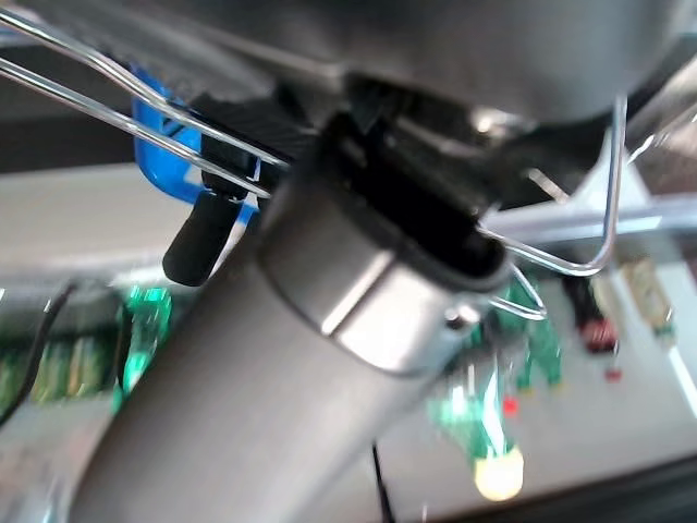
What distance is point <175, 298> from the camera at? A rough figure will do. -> approx. 45 centimetres
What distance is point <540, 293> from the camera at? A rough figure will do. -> approx. 71 centimetres
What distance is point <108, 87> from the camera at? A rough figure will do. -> approx. 58 centimetres
